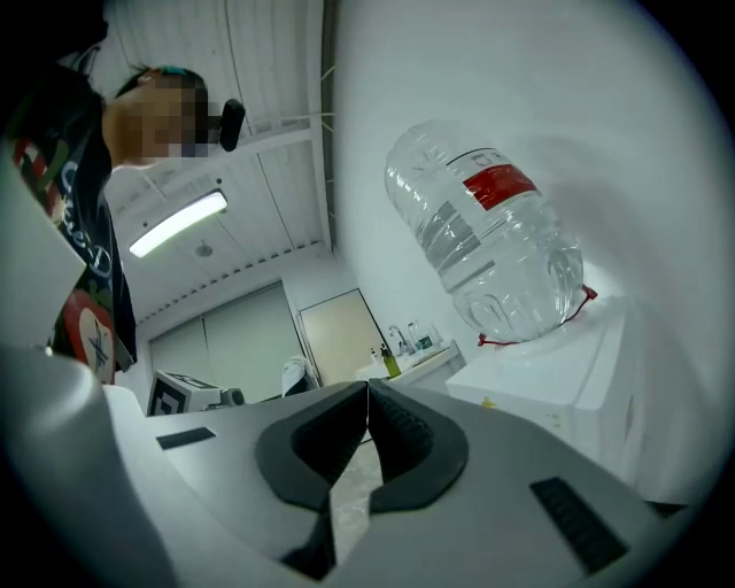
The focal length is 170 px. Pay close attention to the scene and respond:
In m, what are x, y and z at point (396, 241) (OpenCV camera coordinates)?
(0.168, -0.307, 1.001)

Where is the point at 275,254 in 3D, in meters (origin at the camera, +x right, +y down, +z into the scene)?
(-1.521, -0.634, 2.589)

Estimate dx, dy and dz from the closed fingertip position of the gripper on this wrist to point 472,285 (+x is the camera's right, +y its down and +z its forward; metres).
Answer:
(0.162, -0.065, 0.129)

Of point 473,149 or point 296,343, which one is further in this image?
point 296,343

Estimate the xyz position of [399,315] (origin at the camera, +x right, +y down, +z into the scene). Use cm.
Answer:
(24.7, 17.8, 138.0)

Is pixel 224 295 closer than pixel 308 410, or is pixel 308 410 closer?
pixel 308 410

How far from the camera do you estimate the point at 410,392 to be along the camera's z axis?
0.085 metres

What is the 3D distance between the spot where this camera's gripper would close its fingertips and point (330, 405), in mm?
37

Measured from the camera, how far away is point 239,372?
2.173 metres

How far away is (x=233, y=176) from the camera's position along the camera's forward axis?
4.065 feet

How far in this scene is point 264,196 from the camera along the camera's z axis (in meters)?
1.629

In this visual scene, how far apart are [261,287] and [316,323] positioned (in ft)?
4.228

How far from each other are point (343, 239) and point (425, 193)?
202.7 cm

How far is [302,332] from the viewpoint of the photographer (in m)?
2.200

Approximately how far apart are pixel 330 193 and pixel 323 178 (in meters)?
0.292

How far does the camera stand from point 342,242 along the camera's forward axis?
227.3cm

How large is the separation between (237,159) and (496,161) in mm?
1833

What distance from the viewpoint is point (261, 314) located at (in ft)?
8.340

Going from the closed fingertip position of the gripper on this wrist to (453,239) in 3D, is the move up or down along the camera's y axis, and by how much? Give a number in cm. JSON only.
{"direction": "up", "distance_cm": 13.5}

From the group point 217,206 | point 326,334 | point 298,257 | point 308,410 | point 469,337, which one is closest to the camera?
point 308,410

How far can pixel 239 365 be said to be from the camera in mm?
2212

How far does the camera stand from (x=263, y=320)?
250.2 centimetres

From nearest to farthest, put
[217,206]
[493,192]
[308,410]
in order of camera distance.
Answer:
[308,410] < [493,192] < [217,206]

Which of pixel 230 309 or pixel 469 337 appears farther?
pixel 230 309

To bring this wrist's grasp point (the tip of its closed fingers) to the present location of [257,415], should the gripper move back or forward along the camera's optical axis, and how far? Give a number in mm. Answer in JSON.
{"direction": "back", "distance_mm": 50}

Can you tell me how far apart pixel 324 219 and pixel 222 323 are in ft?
8.044

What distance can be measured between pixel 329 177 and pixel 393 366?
1.938 metres
